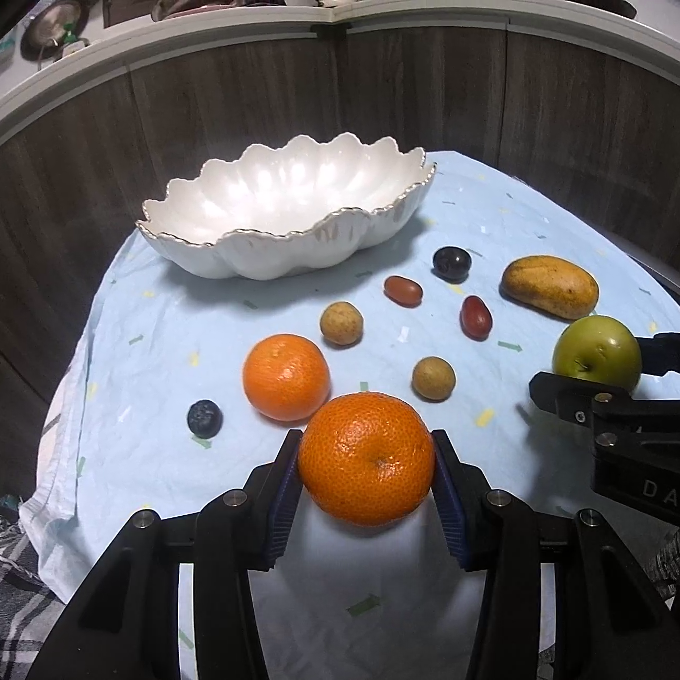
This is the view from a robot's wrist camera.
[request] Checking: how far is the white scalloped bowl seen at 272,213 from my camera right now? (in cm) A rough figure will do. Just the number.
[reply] 32
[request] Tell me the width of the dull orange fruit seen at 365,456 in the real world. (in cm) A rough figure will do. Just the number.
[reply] 4
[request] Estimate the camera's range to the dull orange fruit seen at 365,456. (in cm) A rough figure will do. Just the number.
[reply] 9
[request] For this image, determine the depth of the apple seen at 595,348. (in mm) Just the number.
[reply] 115
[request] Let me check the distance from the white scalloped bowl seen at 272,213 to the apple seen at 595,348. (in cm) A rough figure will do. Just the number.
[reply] 33
